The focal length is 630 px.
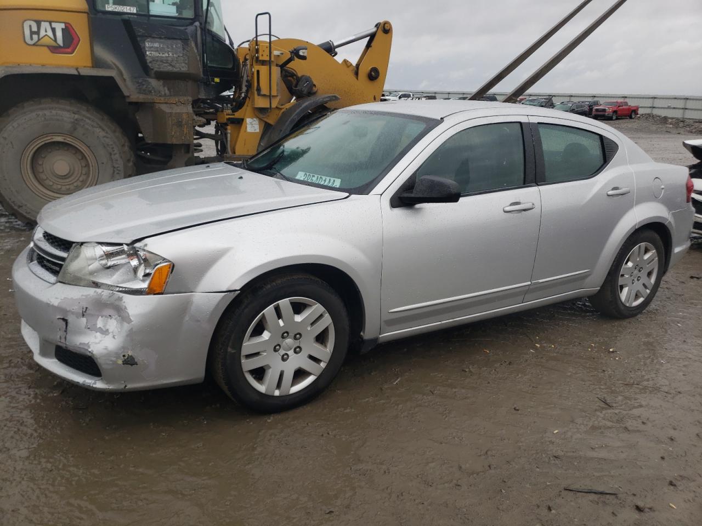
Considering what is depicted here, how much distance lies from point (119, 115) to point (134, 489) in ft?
19.0

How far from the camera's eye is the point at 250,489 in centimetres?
266

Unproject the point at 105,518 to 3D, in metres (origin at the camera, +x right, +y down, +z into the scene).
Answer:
(-0.96, 1.00, 2.46)

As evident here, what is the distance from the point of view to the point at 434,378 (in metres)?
3.76

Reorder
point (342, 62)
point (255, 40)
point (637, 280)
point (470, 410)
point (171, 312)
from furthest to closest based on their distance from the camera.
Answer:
point (342, 62), point (255, 40), point (637, 280), point (470, 410), point (171, 312)

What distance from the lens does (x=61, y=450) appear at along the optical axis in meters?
2.88

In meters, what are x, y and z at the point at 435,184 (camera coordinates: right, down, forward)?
(0.45, -0.42, 3.39)

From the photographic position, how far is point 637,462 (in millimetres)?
2992

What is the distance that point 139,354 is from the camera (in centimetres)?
283

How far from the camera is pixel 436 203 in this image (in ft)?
11.6

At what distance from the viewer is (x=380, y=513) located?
2.55 meters

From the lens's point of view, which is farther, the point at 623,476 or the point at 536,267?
the point at 536,267

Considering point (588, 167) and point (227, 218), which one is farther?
point (588, 167)

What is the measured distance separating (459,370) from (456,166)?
1.25 m

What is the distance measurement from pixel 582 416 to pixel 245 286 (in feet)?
6.34

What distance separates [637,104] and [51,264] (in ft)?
143

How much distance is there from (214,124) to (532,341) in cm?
602

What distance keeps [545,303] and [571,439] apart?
135cm

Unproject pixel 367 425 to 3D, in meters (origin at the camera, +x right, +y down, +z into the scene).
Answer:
(0.09, 0.83, 3.21)

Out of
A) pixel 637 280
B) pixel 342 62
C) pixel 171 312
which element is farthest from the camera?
pixel 342 62

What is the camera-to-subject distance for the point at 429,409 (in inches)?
134

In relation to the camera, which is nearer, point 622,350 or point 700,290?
point 622,350

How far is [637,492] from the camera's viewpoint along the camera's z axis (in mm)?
2764
